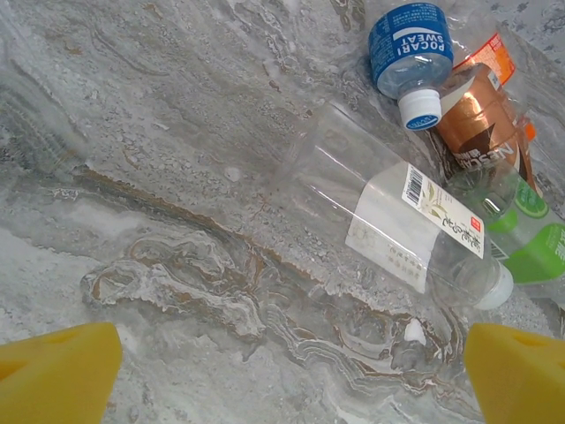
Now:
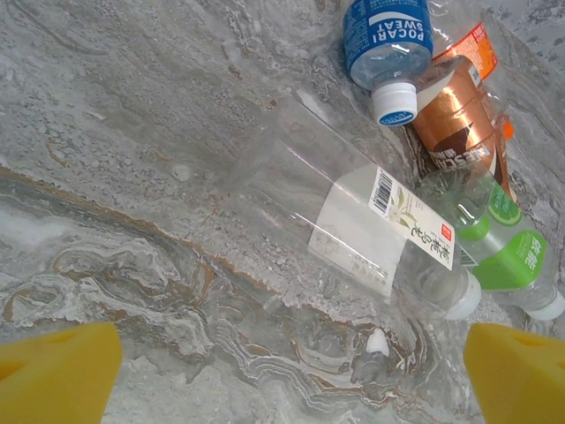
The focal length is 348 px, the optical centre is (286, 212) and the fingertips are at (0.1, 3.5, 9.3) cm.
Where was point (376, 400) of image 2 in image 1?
[415, 387]
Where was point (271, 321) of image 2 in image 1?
[315, 307]
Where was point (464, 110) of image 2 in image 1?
[486, 112]
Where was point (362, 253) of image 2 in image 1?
[398, 241]
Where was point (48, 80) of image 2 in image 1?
[123, 98]
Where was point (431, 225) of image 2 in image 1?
[461, 217]
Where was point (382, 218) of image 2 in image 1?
[415, 209]
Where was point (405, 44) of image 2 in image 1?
[427, 55]
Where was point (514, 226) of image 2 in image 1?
[541, 218]
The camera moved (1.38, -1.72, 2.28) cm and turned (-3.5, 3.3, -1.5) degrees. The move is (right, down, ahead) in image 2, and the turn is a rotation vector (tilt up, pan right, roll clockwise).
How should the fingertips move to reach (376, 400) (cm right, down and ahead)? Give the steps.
Match in image 1: (415, 387)
Lens distortion: small
Without the rotation = (415, 387) rotated by (3.5, -3.3, 1.5) degrees = (385, 361)
Shift in y = 361 - 400 = -39 px
Pixels from centre = 361 - 212 = 149 px
Depth = (focal length × move down - pixels from centre × move ahead) / shift = (348 × (-1.72) - 149 × 2.28) / (-39) = (-598.56 - 339.72) / (-39) = -938.28 / (-39) = 24.1 cm
Right of the camera ≈ 6.3 cm
Down from the camera ≈ 13.2 cm
From the fingertips = (right, down, depth) - fingertips = (6.3, 13.2, 24.1) - (0.1, 3.5, 9.3) = (6.2, 9.7, 14.8) cm
Between the fingers? no
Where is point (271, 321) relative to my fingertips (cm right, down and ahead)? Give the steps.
Match in image 1: (315, 307)
Lens distortion: small
Without the rotation = (315, 307) rotated by (3.5, -3.3, 1.5) degrees = (292, 285)
Shift in y = 285 - 321 = -36 px
Pixels from centre = 285 - 212 = 73 px
Depth = (focal length × move down - pixels from centre × move ahead) / shift = (348 × (-1.72) - 73 × 2.28) / (-36) = (-598.56 - 166.44) / (-36) = -765 / (-36) = 21.2 cm
Right of the camera = (x - centre x) × depth / focal length = (271 - 286) × 21.2 / 348 = -0.9 cm
Down from the camera = (y - centre y) × depth / focal length = (321 - 212) × 21.2 / 348 = 6.6 cm
From the fingertips = (right, down, depth) - fingertips = (-0.9, 6.6, 21.2) - (0.1, 3.5, 9.3) = (-1.0, 3.1, 11.9) cm
Between the fingers? no
